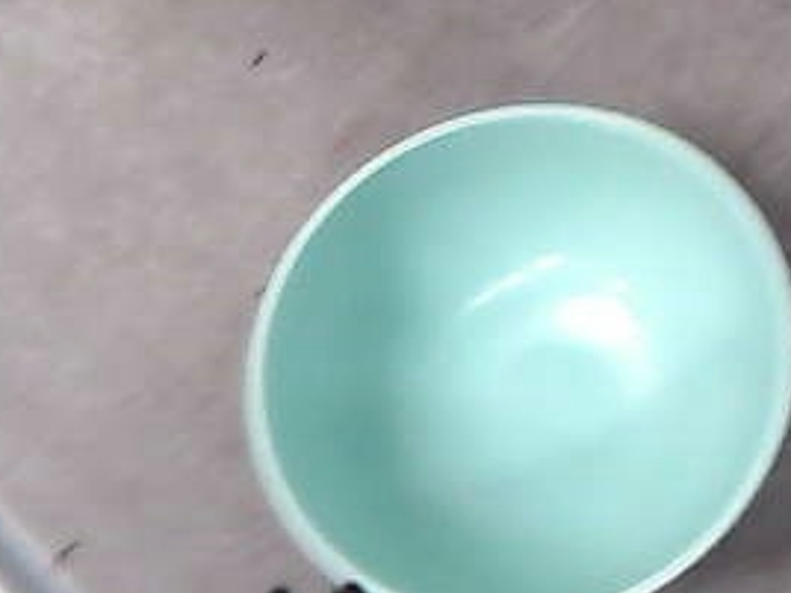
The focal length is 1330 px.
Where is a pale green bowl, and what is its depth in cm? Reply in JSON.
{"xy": [523, 364], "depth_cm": 34.5}
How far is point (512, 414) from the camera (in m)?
0.342
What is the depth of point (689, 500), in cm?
30.1
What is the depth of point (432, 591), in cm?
29.9
